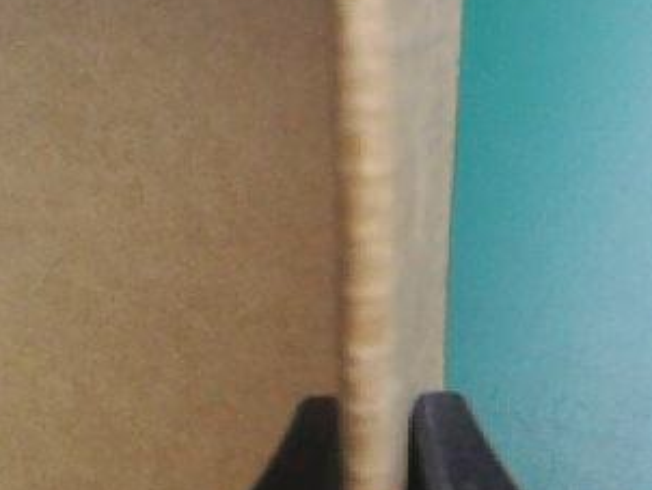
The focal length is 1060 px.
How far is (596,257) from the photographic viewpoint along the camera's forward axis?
0.504 meters

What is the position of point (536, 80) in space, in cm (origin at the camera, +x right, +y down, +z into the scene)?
(11.2, -8.7, 55.7)

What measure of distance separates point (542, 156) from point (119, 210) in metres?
0.374

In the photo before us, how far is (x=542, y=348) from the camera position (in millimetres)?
490

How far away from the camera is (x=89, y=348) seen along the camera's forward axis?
0.659 ft

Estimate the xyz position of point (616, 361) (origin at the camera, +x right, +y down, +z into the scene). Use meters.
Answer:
(0.131, 0.053, 0.480)

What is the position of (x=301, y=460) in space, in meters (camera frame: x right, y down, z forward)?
(-0.002, 0.020, 0.102)

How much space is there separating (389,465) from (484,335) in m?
0.406

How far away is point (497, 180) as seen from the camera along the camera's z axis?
1.754 feet

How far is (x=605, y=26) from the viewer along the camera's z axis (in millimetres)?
564

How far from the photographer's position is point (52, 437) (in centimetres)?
20.6

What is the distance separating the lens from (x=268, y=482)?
0.098 meters

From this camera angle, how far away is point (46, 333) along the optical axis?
0.662 feet

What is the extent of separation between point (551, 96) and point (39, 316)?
40.0 centimetres

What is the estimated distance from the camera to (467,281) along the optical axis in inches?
20.18
